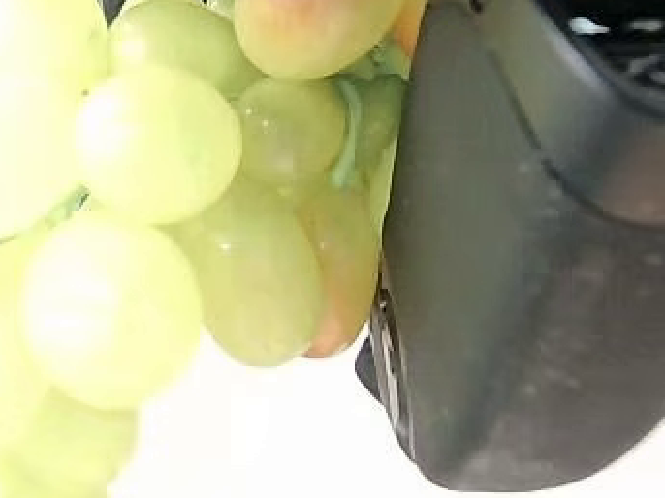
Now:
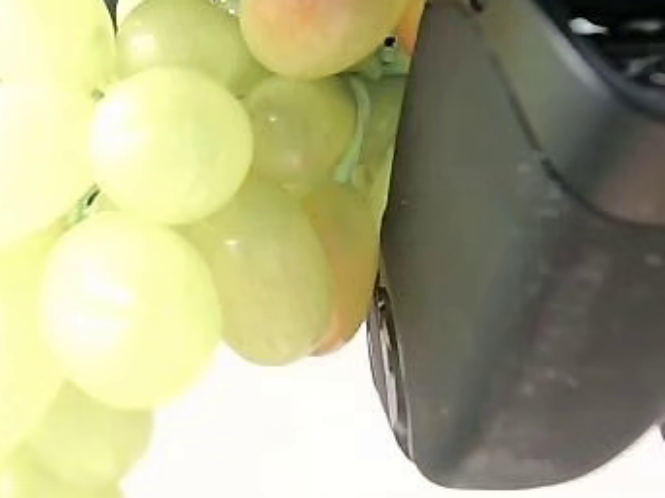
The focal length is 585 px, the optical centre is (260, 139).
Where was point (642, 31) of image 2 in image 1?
on the gripper
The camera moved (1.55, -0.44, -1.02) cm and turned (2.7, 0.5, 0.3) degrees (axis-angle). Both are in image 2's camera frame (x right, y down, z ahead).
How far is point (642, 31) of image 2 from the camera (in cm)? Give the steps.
Match in image 1: it moves with the camera, so can't triangulate
Depth by eye: about 5.9 cm
